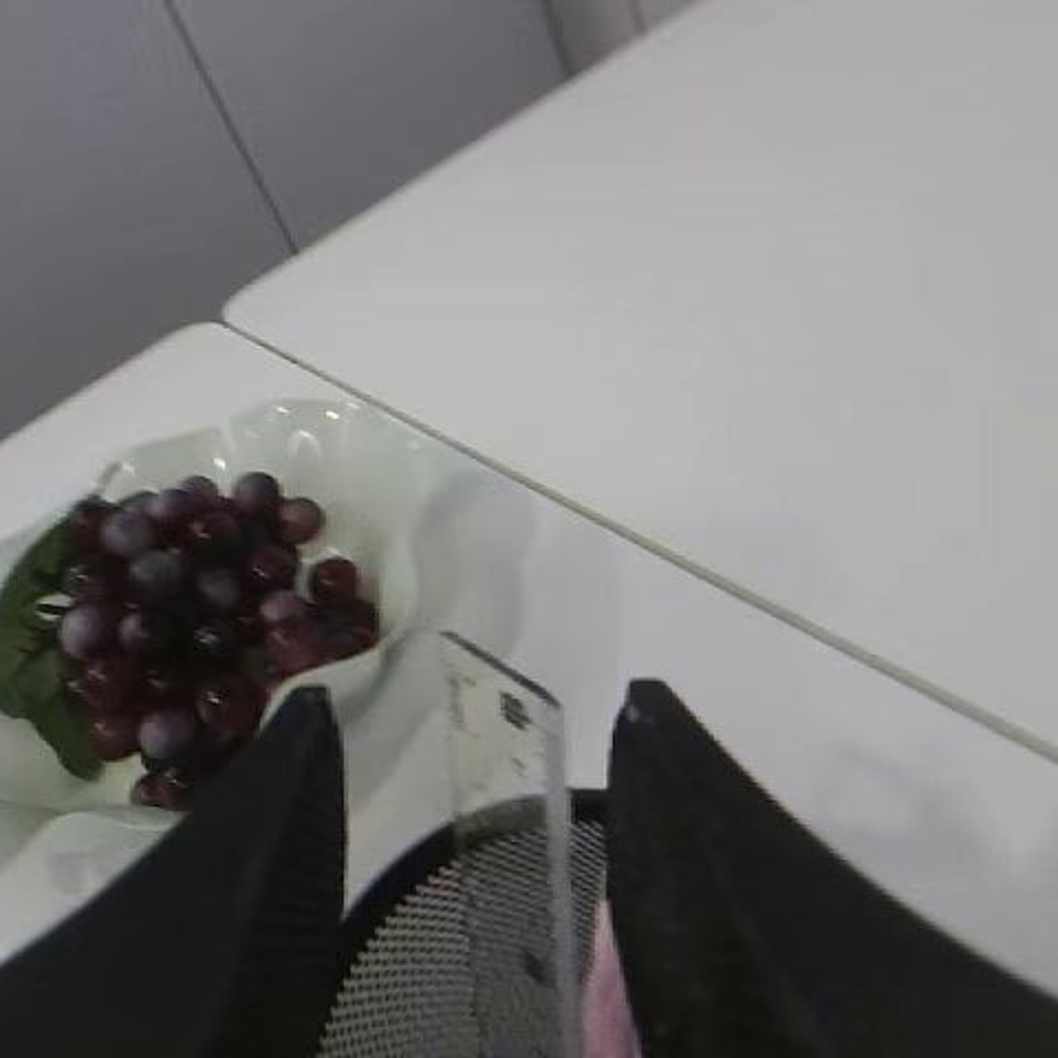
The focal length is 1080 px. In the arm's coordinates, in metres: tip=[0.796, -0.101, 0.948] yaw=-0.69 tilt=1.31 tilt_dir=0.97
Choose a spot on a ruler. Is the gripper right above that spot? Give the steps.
Ruler: pixel (510, 805)
Going straight down, the gripper lands at: (610, 986)
Gap right in the image ≈ -0.008 m
Gap up in the image ≈ 0.019 m
Image right, in the arm's axes = (cos(yaw), sin(yaw)) = (cos(-0.69), sin(-0.69)) = (0.771, -0.637)
Image up, in the arm's axes = (-sin(yaw), cos(yaw)) = (0.637, 0.771)
Move = gap right · image right + gap up · image up = -0.008 · (0.771, -0.637) + 0.019 · (0.637, 0.771) = (0.006, 0.020) m
New position = tip + move = (0.796, -0.101) + (0.006, 0.020) = (0.802, -0.081) m
Length of the move = √(0.006² + 0.020²) = 0.021 m
Lined up (within 0.02 m)? 0.021 ≥ 0.02, so no
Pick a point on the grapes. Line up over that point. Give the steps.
Grapes: pixel (190, 613)
Going straight down, the gripper lands at: (610, 986)
Gap right in the image ≈ -0.141 m
Gap up in the image ≈ 0.182 m
Image right, in the arm's axes = (cos(yaw), sin(yaw)) = (cos(-0.69), sin(-0.69)) = (0.771, -0.637)
Image up, in the arm's axes = (-sin(yaw), cos(yaw)) = (0.637, 0.771)
Move = gap right · image right + gap up · image up = -0.141 · (0.771, -0.637) + 0.182 · (0.637, 0.771) = (0.007, 0.230) m
New position = tip + move = (0.796, -0.101) + (0.007, 0.230) = (0.803, 0.129) m
Length of the move = √(0.007² + 0.230²) = 0.230 m
Lined up already (within 0.02 m)? 0.230 ≥ 0.02, so no
